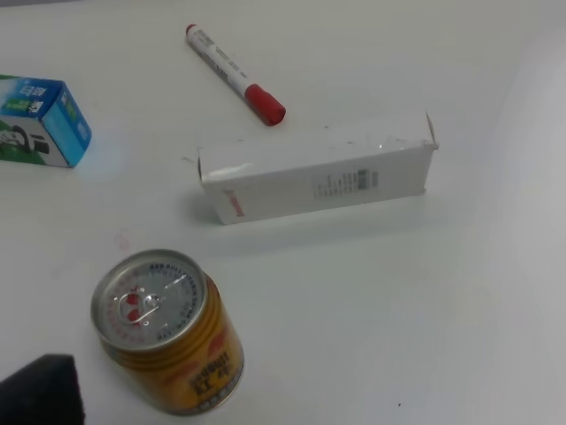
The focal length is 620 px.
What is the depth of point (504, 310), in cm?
41.2
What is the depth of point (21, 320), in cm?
42.3
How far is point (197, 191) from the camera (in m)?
0.482
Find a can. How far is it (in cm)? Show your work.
Location: (168, 331)
Edge pixels: (127, 372), (217, 289)
Size in pixels = sqrt((217 - 127)^2 + (372 - 289)^2) = 122 px
True size: about 6.2 cm
Depth = focal length * true size / size in pixels = 620 * 6.2 / 122 = 31.5 cm
